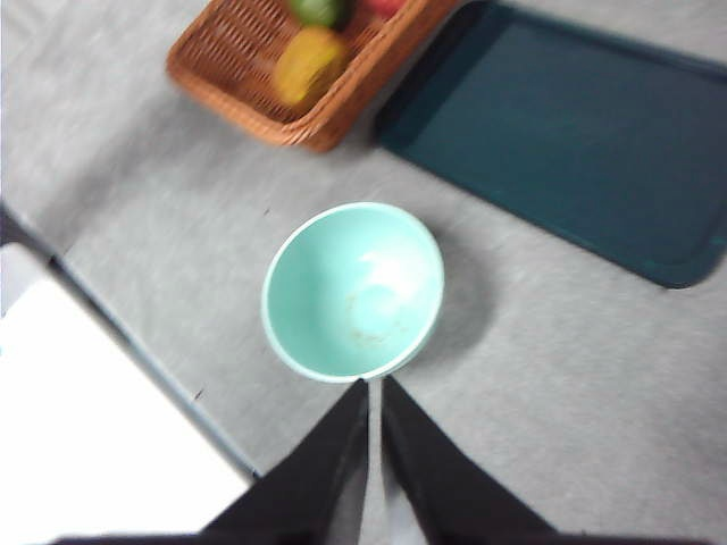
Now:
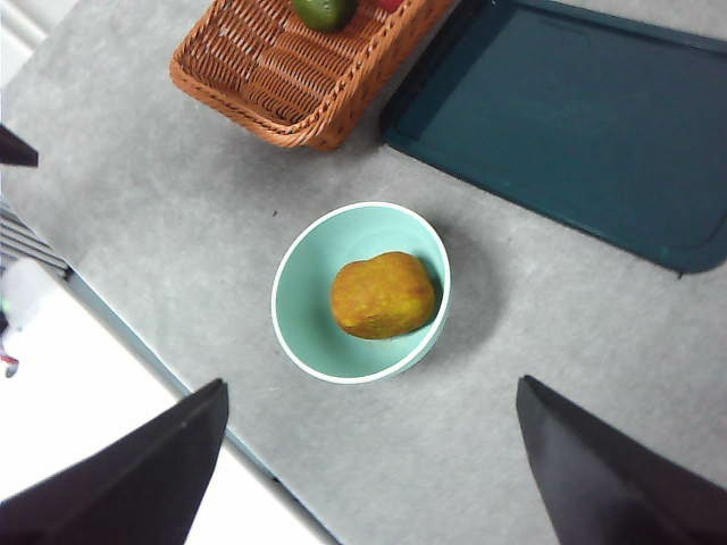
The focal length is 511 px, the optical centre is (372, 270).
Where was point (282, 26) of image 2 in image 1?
[280, 27]
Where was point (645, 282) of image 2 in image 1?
[630, 293]
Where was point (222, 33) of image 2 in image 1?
[219, 31]
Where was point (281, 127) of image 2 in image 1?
[275, 126]
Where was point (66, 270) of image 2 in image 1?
[52, 258]
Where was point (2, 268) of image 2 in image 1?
out of view
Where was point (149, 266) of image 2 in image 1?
[137, 259]
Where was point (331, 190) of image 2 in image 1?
[324, 189]
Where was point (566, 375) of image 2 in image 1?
[550, 382]
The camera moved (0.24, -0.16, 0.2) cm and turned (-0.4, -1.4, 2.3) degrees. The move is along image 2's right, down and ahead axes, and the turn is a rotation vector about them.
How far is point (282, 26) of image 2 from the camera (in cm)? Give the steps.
Match in image 1: (280, 27)
Lens distortion: small
With the camera's turn undone = (280, 27) rotated by (0.4, 1.4, -2.3) degrees = (283, 27)
Parallax in x = 283 − 282 = 1 px, too small to triangulate
Depth ≈ 49.2 cm
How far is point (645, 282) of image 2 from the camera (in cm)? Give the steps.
Match in image 1: (630, 293)
Lens distortion: small
With the camera's turn undone = (630, 293) rotated by (0.4, 1.4, -2.3) degrees = (646, 279)
Parallax in y = 279 − 282 = -3 px, too small to triangulate
Depth ≈ 31.4 cm
